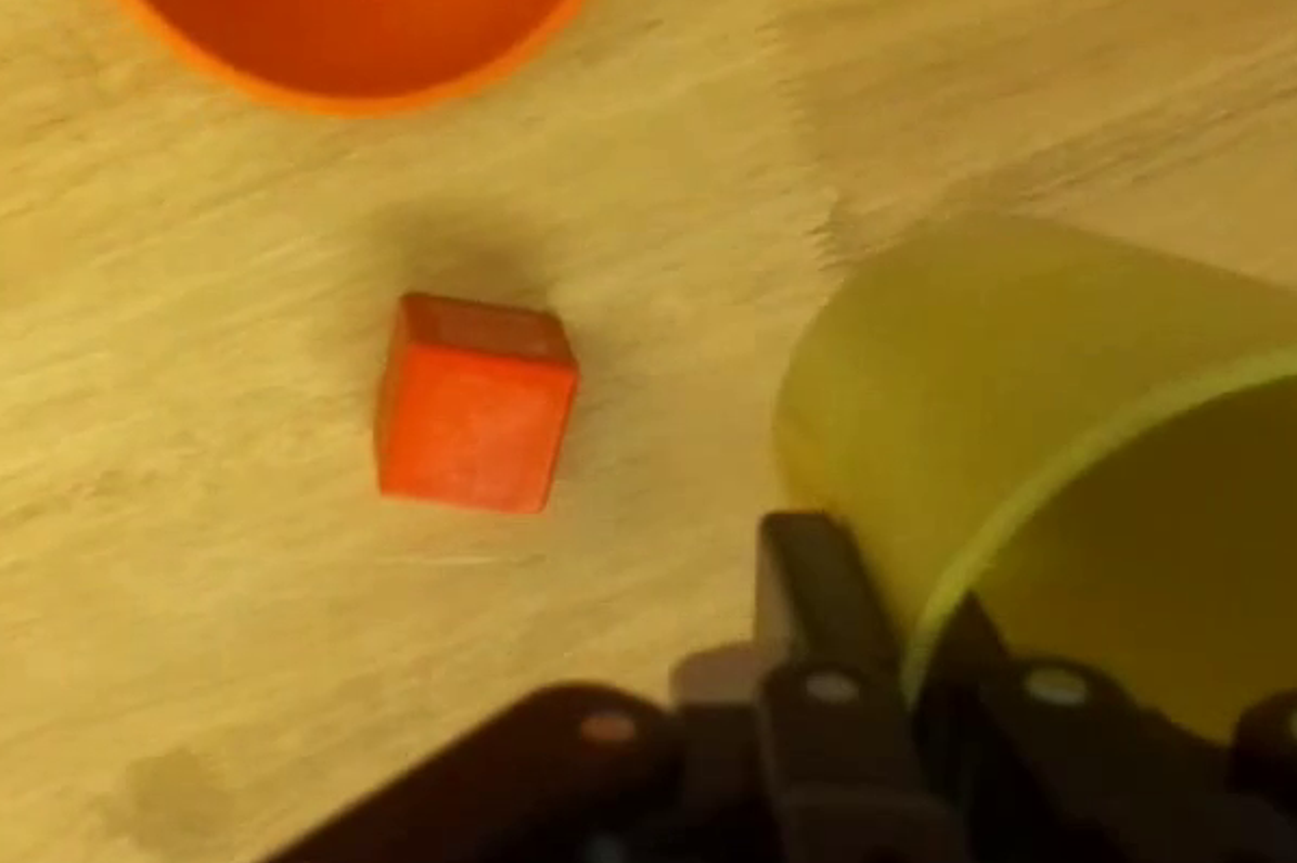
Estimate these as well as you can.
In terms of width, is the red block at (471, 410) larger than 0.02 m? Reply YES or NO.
YES

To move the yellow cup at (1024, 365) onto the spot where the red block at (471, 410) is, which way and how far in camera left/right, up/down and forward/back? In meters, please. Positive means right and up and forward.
-0.063, -0.002, 0.180

